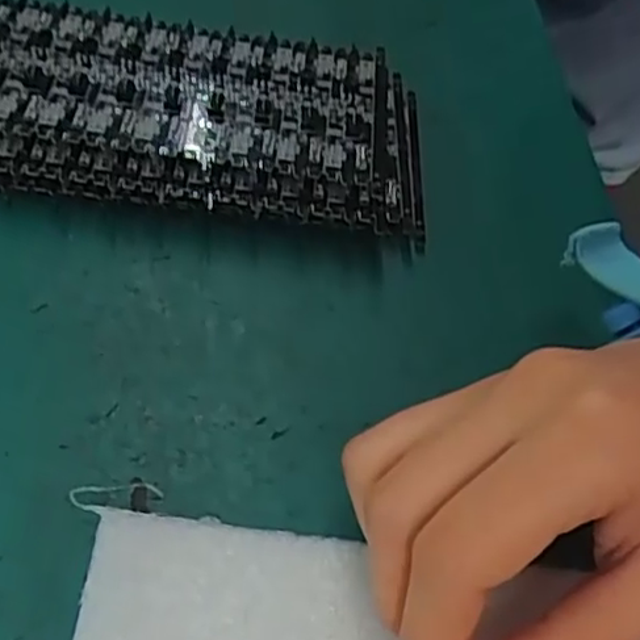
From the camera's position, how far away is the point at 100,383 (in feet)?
0.748

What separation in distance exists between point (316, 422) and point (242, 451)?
0.024 m

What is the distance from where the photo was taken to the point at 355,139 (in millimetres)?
272

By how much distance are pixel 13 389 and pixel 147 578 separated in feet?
0.239

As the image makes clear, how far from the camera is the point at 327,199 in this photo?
0.872 ft

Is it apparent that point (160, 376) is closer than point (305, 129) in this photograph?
Yes

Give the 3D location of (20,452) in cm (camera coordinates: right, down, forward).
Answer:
(-8.3, 3.7, 21.1)

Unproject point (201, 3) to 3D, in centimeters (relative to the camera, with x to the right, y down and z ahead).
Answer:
(-9.4, -24.9, 63.0)

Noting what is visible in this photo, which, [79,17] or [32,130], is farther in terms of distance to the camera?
[79,17]

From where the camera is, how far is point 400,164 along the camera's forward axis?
290 millimetres

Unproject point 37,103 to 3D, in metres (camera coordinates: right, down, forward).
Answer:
(-0.094, -0.072, 0.260)

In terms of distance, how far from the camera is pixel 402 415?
19.2 centimetres

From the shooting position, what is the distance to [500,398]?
0.576ft

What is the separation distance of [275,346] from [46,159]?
3.86 inches

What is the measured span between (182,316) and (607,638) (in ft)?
0.493

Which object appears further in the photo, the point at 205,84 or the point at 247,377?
the point at 205,84

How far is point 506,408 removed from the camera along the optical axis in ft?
0.564

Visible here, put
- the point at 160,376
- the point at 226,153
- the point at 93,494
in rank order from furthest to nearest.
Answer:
the point at 226,153, the point at 160,376, the point at 93,494

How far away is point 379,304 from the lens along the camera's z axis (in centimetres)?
26.5

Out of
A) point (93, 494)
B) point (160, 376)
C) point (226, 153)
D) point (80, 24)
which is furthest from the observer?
point (80, 24)

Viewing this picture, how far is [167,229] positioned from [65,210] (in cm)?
3.5

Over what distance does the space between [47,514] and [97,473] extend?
0.67 inches

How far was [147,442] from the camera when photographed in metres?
0.219
